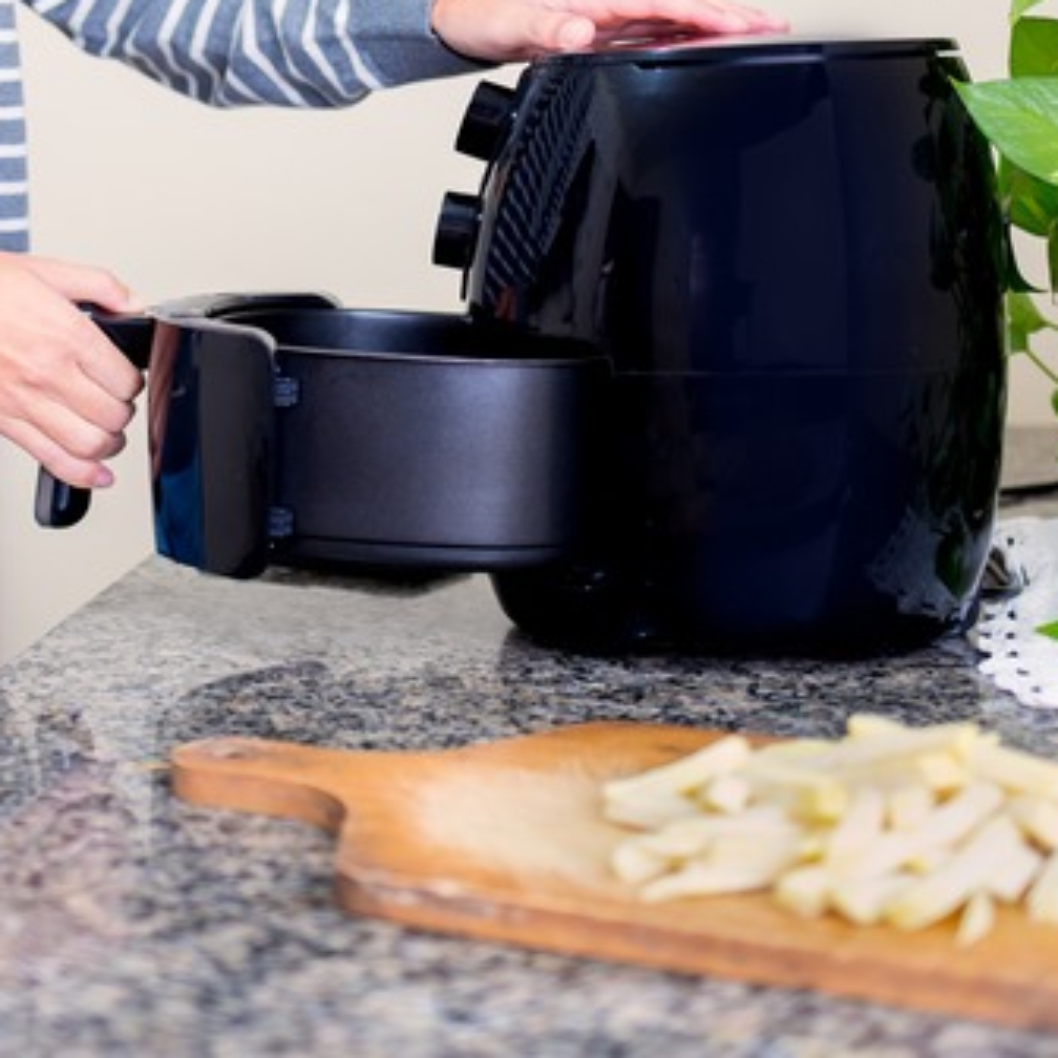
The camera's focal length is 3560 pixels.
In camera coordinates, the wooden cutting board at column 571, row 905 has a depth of 4.5 feet.
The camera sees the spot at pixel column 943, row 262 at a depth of 5.6 feet.
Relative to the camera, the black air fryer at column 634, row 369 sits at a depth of 5.5 feet.
